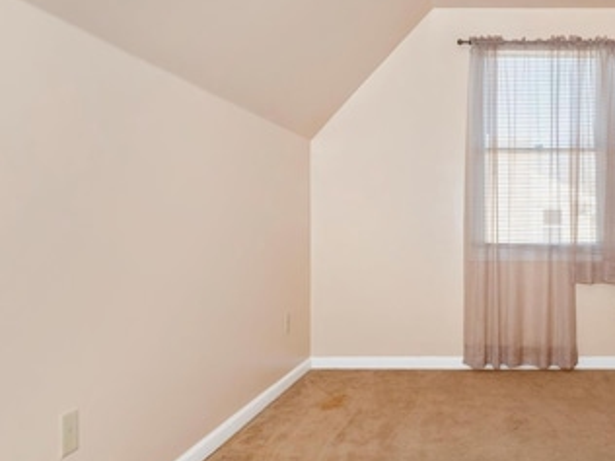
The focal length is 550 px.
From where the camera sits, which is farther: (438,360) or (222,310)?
(438,360)

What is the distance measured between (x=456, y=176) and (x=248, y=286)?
5.43 ft

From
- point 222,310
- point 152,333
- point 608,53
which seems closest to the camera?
point 152,333

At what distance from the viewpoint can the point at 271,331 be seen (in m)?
3.19

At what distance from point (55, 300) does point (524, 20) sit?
326cm

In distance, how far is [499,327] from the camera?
3.50m

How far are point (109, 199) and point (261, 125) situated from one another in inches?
53.2

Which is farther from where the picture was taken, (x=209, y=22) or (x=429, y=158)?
(x=429, y=158)

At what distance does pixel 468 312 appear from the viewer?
3.55 m

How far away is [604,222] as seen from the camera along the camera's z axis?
3327mm

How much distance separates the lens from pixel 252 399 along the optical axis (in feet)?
9.59

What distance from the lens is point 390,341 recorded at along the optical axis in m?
3.77

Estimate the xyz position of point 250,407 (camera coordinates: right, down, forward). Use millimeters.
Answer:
(-267, 900, 2873)

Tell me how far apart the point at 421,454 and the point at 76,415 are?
52.1 inches

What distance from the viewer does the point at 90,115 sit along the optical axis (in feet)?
6.01

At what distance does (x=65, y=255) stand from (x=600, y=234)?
9.98 feet

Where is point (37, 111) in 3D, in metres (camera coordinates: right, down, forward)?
(-0.67, -0.30, 1.63)

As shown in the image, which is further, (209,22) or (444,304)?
(444,304)

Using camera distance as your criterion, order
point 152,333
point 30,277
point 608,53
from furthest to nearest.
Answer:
point 608,53 > point 152,333 > point 30,277

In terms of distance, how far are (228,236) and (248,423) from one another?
936mm

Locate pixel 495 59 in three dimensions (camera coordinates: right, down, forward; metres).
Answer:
(1.25, -1.13, 3.56)

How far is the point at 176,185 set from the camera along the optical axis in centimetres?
228

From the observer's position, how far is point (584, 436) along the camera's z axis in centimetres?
231
